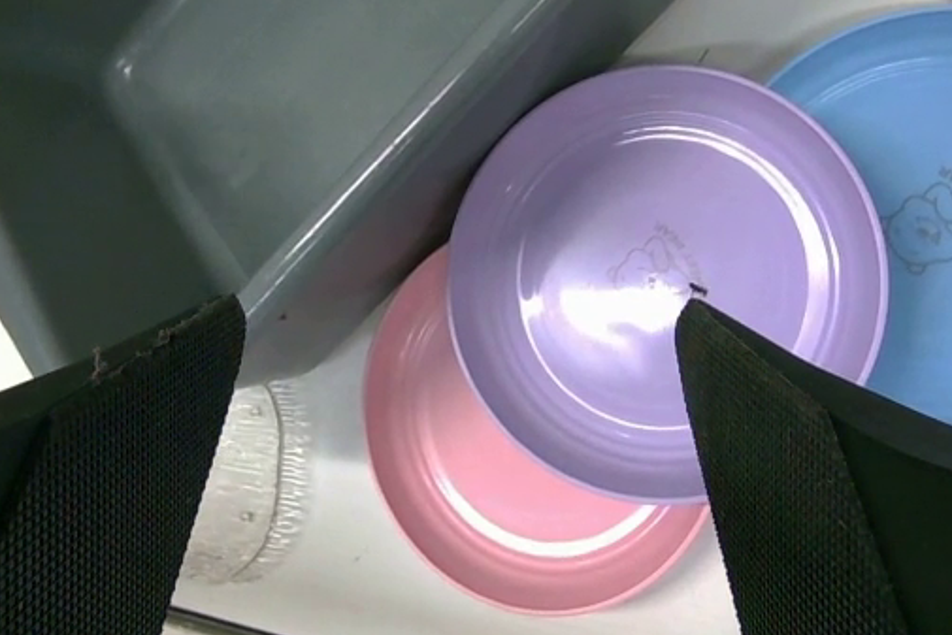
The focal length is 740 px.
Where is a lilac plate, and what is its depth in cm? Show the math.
Position in the image: (660, 183)
Opposite edges: (485, 401), (835, 145)
Apparent size = sqrt((835 - 485)**2 + (401 - 145)**2) = 434 px
Real size ~ 19.5 cm
Distance from the camera = focal length * real size / apparent size = 740 * 19.5 / 434 = 33.2 cm
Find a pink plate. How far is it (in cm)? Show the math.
Position in the image: (521, 537)
Opposite edges: (374, 343), (629, 594)
Apparent size = sqrt((629 - 374)**2 + (594 - 343)**2) = 358 px
Real size ~ 18.4 cm
Distance from the camera = focal length * real size / apparent size = 740 * 18.4 / 358 = 38.0 cm
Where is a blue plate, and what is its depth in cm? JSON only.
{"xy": [945, 104], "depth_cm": 33.8}
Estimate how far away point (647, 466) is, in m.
0.333
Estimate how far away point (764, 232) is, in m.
0.334
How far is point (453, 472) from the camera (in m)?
0.414
